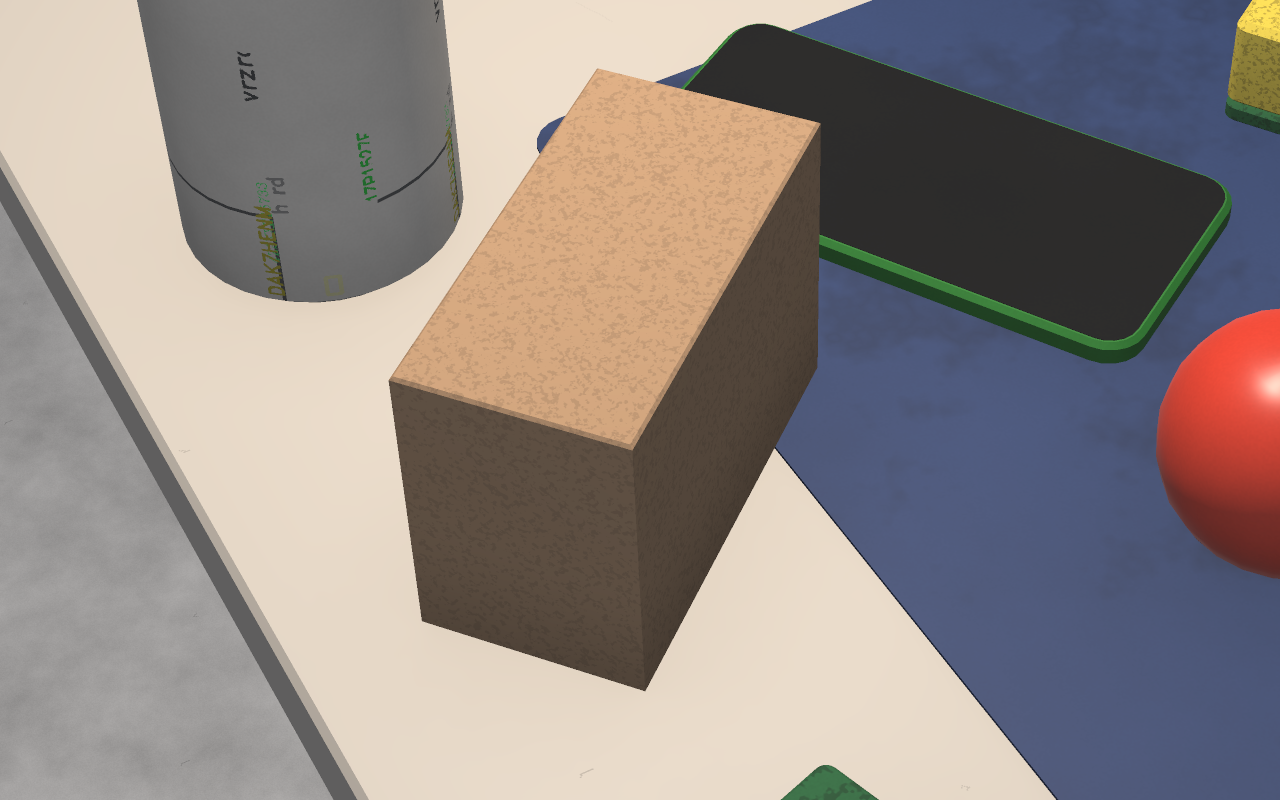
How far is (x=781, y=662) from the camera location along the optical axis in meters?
0.698

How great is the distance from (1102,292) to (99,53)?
310 mm

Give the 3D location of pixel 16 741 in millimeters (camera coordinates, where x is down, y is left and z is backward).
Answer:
(206, 375, -1747)

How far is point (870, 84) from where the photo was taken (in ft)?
2.730

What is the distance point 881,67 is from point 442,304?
0.221 metres

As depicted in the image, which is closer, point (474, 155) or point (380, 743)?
point (380, 743)

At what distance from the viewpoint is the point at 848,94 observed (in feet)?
2.722

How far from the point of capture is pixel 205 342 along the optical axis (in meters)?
0.781

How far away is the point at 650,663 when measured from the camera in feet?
2.260

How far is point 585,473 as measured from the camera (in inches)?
25.31

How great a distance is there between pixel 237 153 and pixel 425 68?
0.175ft

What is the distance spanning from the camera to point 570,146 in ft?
2.297

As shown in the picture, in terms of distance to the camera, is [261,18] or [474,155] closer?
[261,18]

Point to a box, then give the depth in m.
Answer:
[612, 375], 0.646 m

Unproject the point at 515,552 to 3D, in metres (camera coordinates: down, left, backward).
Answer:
(0.035, 0.029, -0.674)

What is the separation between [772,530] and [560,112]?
173 mm

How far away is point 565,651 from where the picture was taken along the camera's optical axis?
2.274 ft

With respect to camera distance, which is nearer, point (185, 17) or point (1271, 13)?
point (185, 17)
